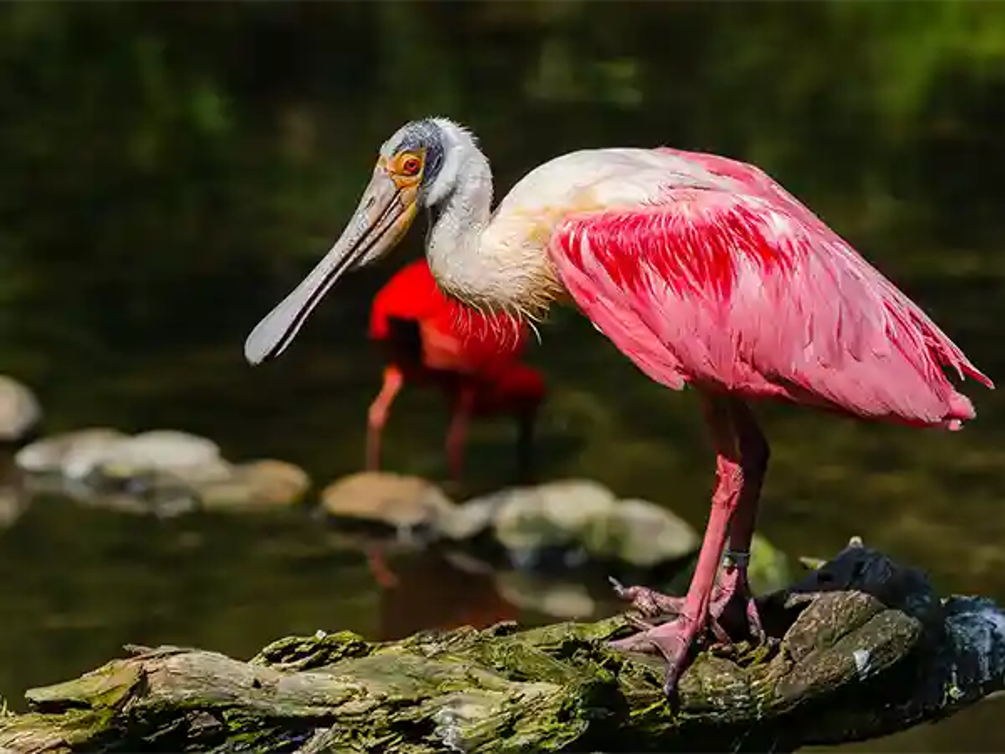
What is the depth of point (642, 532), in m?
13.758
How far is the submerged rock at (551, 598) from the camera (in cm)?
1351.6
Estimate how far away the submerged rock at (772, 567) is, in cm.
1285.9
